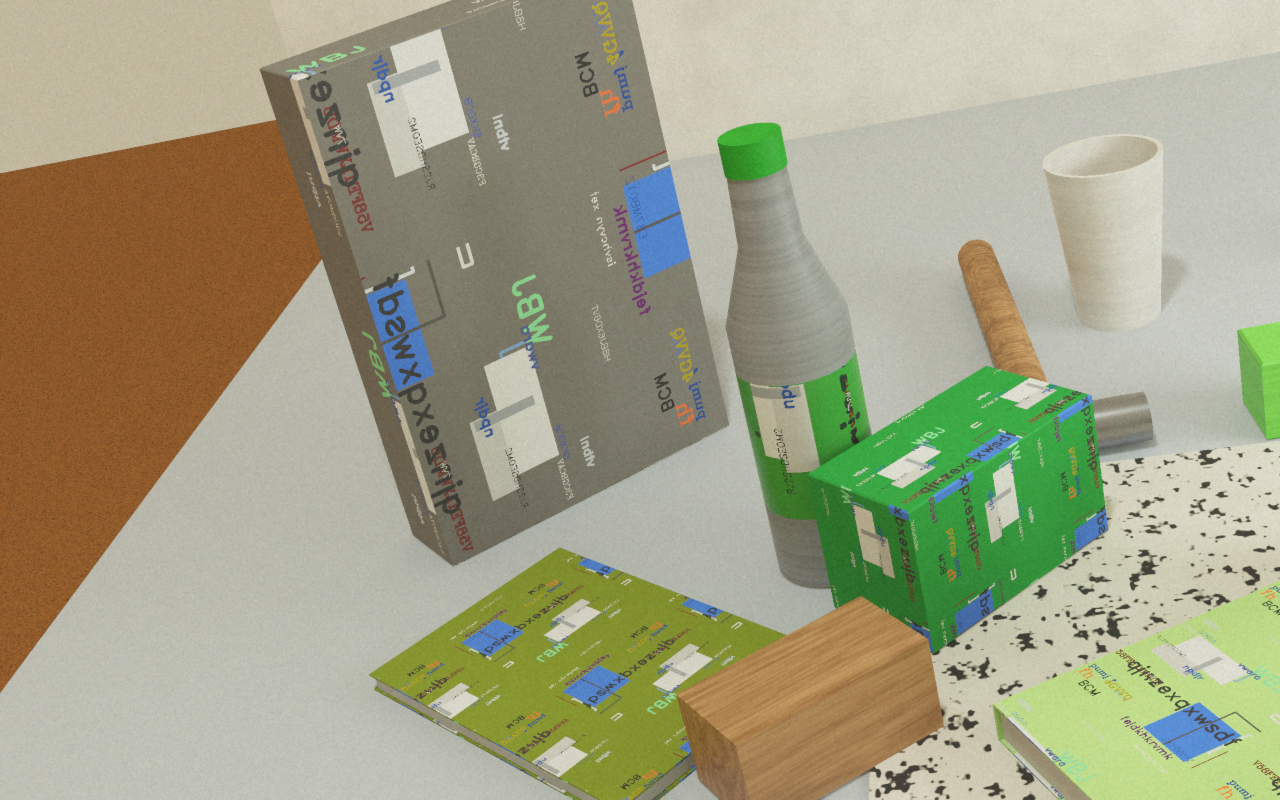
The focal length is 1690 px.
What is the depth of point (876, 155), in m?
1.423
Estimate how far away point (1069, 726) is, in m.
0.684
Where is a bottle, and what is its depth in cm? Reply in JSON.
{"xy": [787, 347], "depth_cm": 79.3}
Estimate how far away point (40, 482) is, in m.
3.195
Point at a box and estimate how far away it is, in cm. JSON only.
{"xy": [502, 255], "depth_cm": 92.3}
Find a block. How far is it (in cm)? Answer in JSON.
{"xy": [813, 707], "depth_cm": 69.3}
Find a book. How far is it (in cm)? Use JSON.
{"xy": [574, 676], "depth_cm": 81.6}
